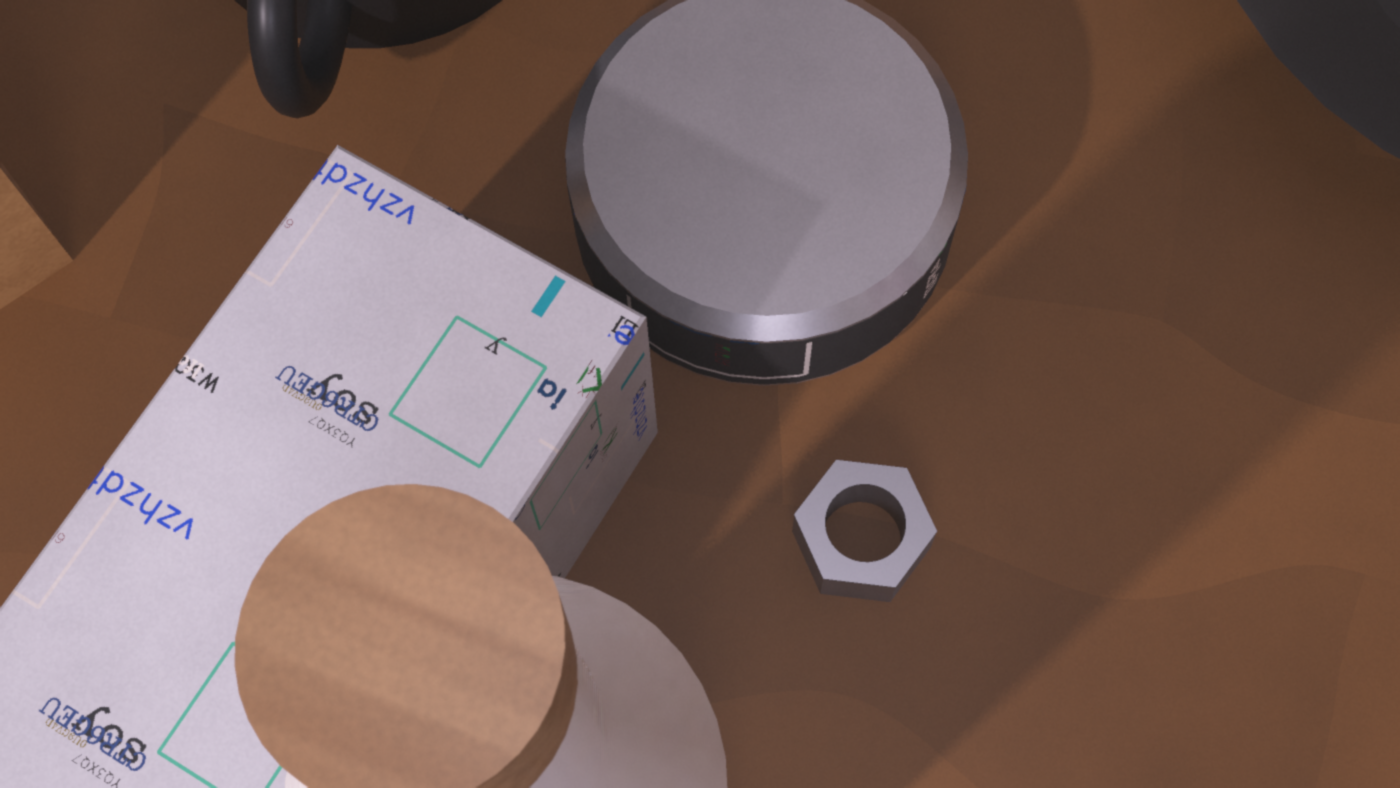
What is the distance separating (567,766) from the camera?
0.204 metres

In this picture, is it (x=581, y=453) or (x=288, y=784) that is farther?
(x=581, y=453)

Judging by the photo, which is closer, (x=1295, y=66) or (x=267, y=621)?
(x=267, y=621)

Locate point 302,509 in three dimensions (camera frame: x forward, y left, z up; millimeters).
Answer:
(350, 71, -21)

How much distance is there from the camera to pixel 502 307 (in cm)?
36.3

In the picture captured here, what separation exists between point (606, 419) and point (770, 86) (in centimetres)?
8.7

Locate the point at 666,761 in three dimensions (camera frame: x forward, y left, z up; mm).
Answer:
(246, 4, -46)

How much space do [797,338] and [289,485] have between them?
109mm

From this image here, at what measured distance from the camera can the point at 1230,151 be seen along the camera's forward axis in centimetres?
44.9

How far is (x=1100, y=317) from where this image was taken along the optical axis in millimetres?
436

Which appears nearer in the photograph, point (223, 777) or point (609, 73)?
point (223, 777)

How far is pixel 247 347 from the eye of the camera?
1.184 ft

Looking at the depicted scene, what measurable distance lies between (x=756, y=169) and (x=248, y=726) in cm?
15.5

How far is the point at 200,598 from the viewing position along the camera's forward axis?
345mm

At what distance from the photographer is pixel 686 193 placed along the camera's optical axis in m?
0.408

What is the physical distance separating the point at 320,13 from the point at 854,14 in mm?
118

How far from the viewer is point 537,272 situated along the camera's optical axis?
365 mm
